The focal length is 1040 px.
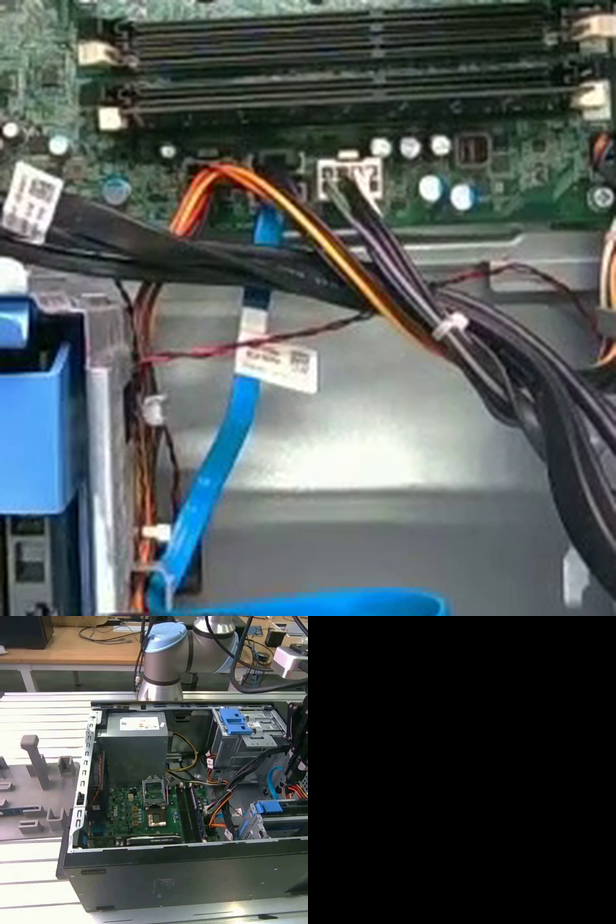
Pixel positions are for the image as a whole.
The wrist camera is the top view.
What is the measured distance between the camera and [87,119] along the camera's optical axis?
325 mm

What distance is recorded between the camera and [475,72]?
1.073 feet

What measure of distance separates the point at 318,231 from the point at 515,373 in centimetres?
6.1

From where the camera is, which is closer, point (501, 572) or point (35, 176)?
point (35, 176)

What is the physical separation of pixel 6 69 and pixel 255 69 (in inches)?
3.16

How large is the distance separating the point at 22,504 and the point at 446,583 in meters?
0.20

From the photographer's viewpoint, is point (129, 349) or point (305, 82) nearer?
point (129, 349)

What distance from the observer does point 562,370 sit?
0.911 ft

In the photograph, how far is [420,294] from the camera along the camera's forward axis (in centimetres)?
28.0

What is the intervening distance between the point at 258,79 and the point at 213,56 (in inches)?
0.62

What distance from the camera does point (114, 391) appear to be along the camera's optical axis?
0.711 ft

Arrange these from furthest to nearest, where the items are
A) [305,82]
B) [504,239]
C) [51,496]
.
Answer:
[504,239]
[305,82]
[51,496]

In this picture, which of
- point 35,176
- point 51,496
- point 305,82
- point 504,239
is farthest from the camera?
point 504,239

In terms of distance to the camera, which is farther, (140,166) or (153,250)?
(140,166)

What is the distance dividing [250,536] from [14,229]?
0.14 meters

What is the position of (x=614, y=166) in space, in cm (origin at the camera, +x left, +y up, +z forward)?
(-9.0, 4.3, 33.4)

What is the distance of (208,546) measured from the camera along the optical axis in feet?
1.15

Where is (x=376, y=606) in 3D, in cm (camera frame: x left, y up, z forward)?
(-1.3, -6.3, 22.8)

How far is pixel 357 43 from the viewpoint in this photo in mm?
326

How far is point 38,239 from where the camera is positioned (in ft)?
0.86

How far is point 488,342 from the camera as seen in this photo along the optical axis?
284mm

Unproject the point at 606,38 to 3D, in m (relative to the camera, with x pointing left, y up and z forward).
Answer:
(-0.086, 0.080, 0.325)

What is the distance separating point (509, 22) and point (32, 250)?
0.535 feet
